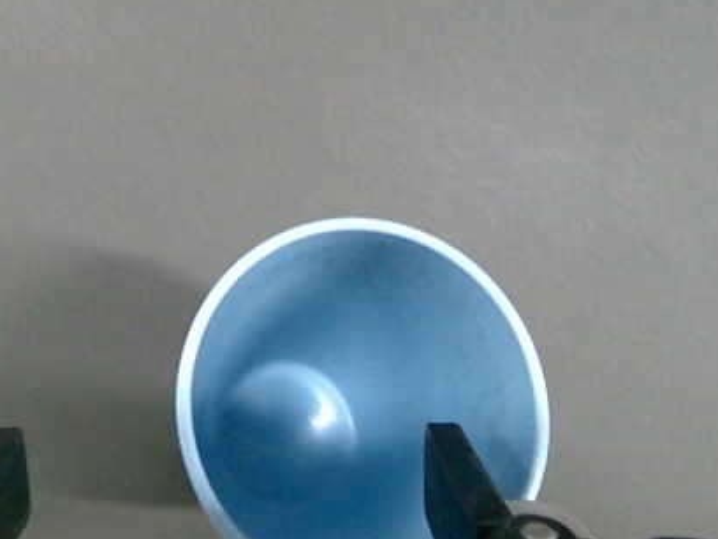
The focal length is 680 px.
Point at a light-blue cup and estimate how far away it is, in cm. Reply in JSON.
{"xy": [354, 332], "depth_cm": 19.9}
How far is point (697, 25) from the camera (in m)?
0.285
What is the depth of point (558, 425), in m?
0.270
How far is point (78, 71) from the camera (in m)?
0.230
